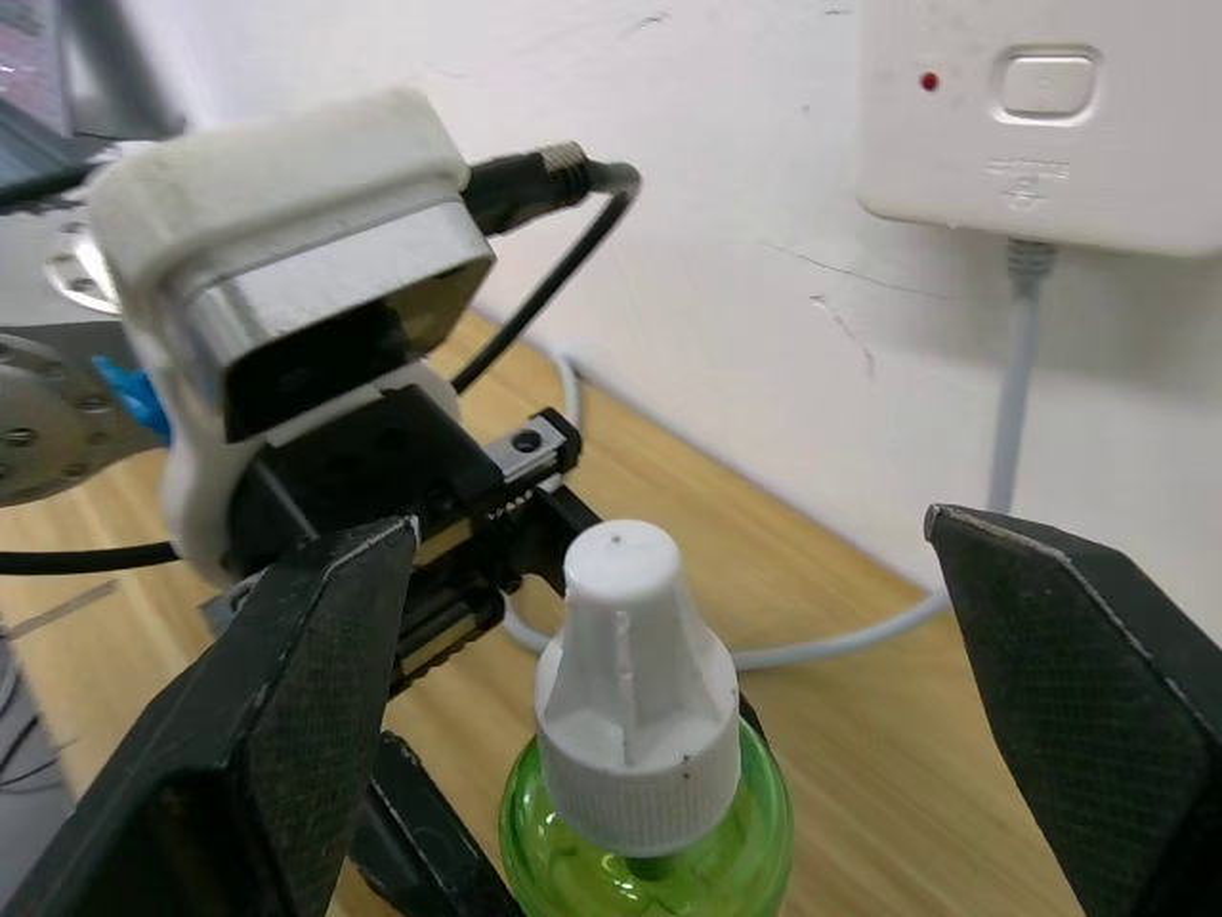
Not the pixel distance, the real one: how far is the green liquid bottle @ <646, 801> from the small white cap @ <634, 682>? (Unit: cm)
1.8 cm.
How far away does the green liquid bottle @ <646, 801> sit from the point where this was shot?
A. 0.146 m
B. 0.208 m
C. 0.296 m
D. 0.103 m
D
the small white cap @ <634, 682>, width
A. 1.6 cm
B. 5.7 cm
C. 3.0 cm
C
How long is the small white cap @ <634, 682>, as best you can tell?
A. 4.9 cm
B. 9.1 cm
A
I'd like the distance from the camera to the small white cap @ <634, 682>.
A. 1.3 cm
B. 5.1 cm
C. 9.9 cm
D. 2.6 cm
C
